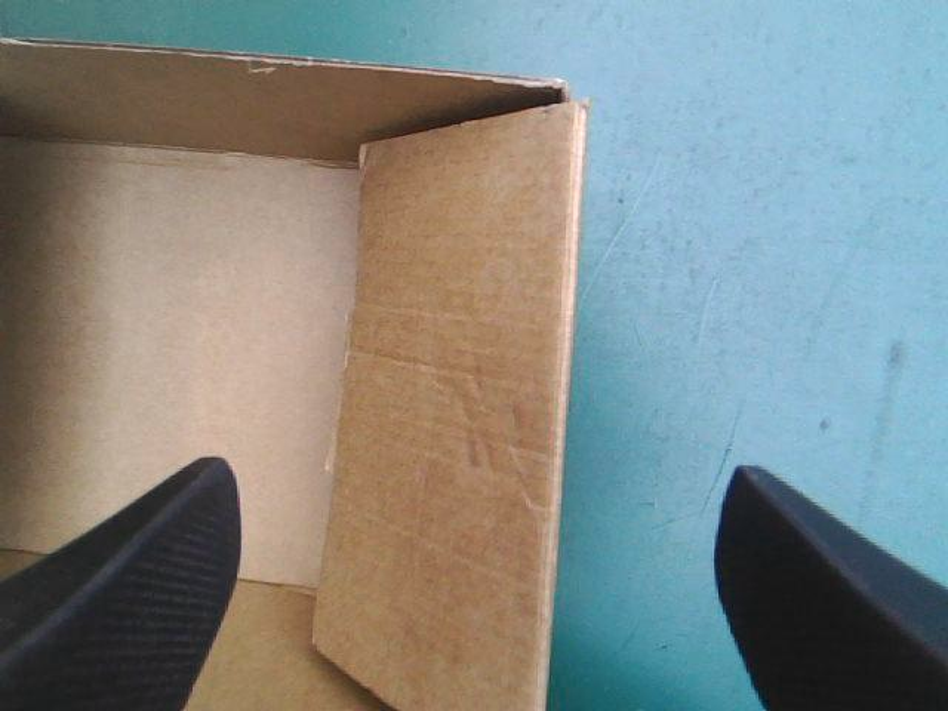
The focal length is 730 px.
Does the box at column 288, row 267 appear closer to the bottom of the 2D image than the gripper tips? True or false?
False.
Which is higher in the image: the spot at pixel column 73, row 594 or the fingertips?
The fingertips.
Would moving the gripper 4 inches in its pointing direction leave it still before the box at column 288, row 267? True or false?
True.
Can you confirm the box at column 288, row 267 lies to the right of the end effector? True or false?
False.
